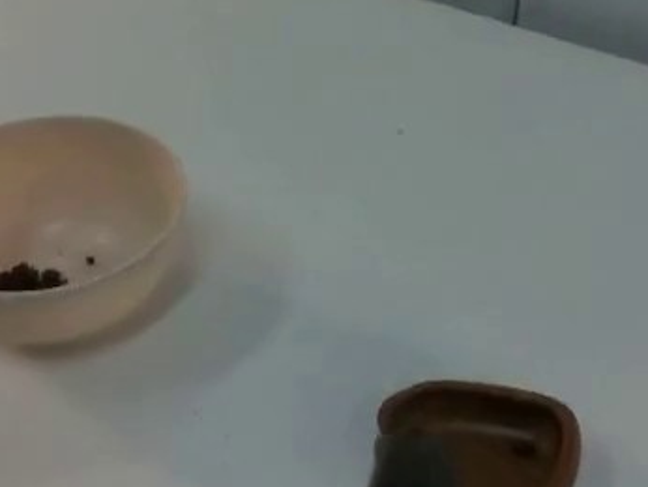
- Looking at this photo, what's the depth of pixel 611,424? (in mm)
- About 563 mm.
- Looking at this photo, what's the depth of pixel 242,486? (in mm)
- About 537 mm.
- Looking at this photo, what's the depth of pixel 362,248? (in mm)
- About 663 mm.
- Looking at this photo, what's the depth of pixel 154,103? (in mm)
- About 777 mm.
- Looking at this photo, what's the depth of pixel 461,289? (in mm)
- About 637 mm.
- Looking at this photo, what's the depth of pixel 311,250? (in mm)
- About 663 mm.
- Report the depth value at pixel 371,251. (in mm)
- About 661 mm.
- Distance from pixel 461,289 to pixel 611,424? (in mm)
- About 116 mm.
